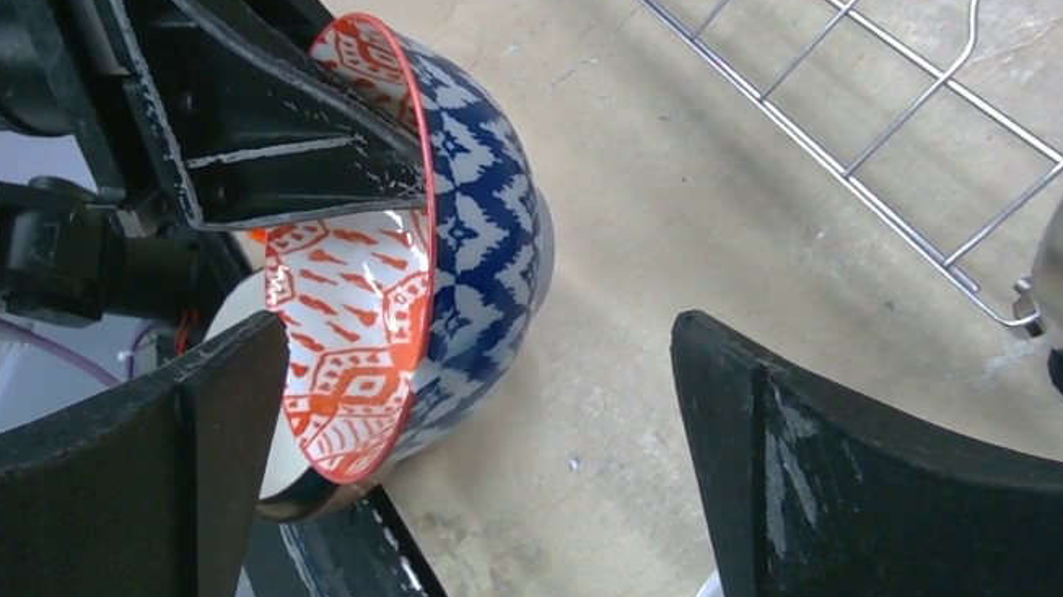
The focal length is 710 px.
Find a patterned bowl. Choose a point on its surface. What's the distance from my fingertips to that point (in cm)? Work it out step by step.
Where the fingertips would meet: pixel (479, 323), depth ≈ 15.0 cm
Patterned bowl: pixel (404, 288), depth ≈ 22.1 cm
Ahead = object depth − fingertip depth = 22.1 − 15.0 = 7.1 cm
Right of the fingertips ≈ -2.4 cm
Down from the fingertips ≈ -0.3 cm
Straight-line distance = √(ahead² + right² + down²) = √(7.1² + (-2.4)² + (-0.3)²) = 7.5 cm
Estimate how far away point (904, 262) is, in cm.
23.4
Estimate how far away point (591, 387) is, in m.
0.303
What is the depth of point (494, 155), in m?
0.146
